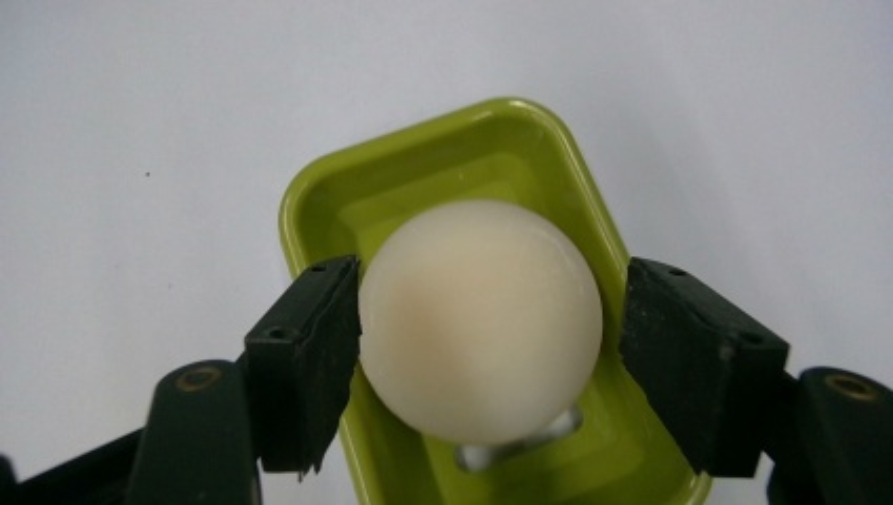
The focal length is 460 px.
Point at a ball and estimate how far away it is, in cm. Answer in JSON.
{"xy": [479, 316], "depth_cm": 11.3}
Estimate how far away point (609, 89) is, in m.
0.18
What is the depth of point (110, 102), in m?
0.18
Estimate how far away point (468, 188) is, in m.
0.16
